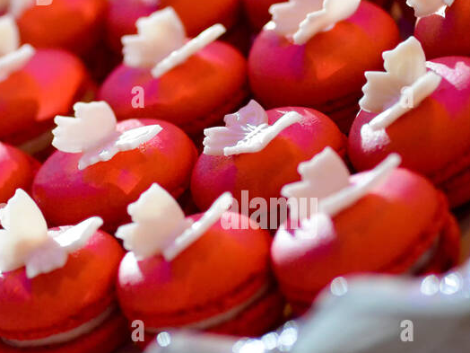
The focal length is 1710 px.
Prompt: Please tell me the depth of the white sugar flower decoration at pixel (166, 224) as seen from the camera. [inches] Leave out the unit.
Response: 16.5

Prompt: depth of the white butterfly shaped sugar topper at pixel (331, 185)
[inches] Leave out the unit.
Response: 16.1

Prompt: How much farther off is point (90, 24) than point (362, 318) (inches)? Leave out the unit.
Response: 6.5

Prompt: What's the camera's distance to the red macaron at pixel (361, 226) (inches)? Leave out the unit.
Response: 15.8

Prompt: From this vantage point, how far off is point (161, 251) (inches)? Leave out the unit.
Response: 16.6

Prompt: i need the depth for point (255, 310)
[inches] Leave out the unit.
Response: 16.3

Prompt: What is the true 3D distance from the white butterfly shaped sugar topper at pixel (331, 185) to point (362, 318) (inches)? Leave out the unit.
Response: 1.9

